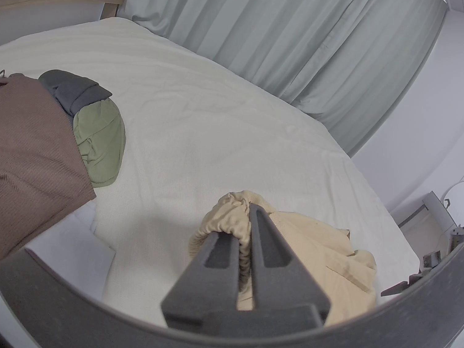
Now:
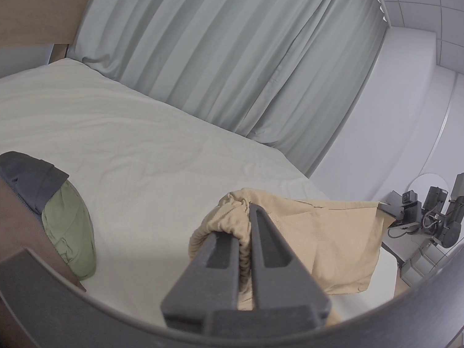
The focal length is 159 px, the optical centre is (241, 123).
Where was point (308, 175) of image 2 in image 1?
[350, 155]
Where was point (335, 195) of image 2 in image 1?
[372, 182]
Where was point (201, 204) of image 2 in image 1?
[239, 145]
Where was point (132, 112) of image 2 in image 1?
[179, 62]
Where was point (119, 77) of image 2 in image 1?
[168, 34]
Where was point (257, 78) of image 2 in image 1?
[307, 43]
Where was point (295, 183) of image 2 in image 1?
[335, 155]
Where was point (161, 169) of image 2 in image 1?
[203, 108]
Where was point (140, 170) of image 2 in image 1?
[183, 104]
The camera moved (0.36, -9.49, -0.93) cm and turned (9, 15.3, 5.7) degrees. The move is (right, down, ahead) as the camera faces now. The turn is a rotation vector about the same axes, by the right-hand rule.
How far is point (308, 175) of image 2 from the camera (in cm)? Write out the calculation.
Match in image 1: (350, 155)
Lens distortion: too large to triangulate
Depth by eye ≈ 205.0 cm
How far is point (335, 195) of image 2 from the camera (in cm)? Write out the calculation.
Match in image 1: (372, 182)
Lens distortion: too large to triangulate
Depth by eye ≈ 177.5 cm
